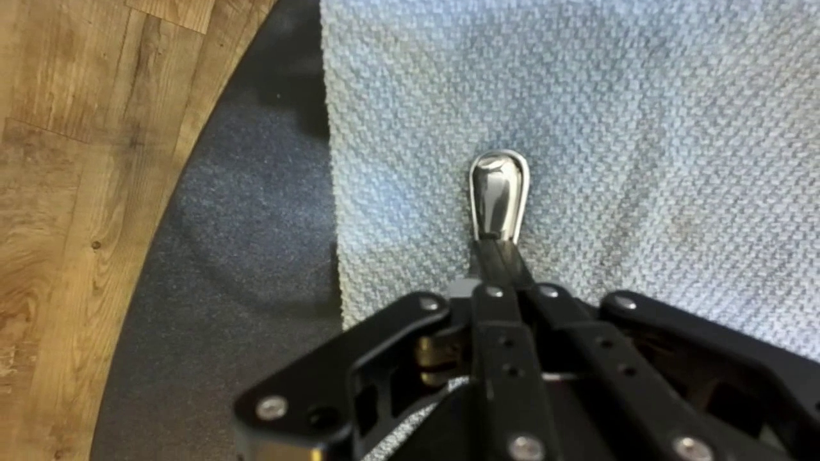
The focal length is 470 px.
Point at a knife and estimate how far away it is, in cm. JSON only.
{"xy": [499, 198], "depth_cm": 17.3}
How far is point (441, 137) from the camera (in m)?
0.175
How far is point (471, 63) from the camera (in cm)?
17.0
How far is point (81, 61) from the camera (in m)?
0.947
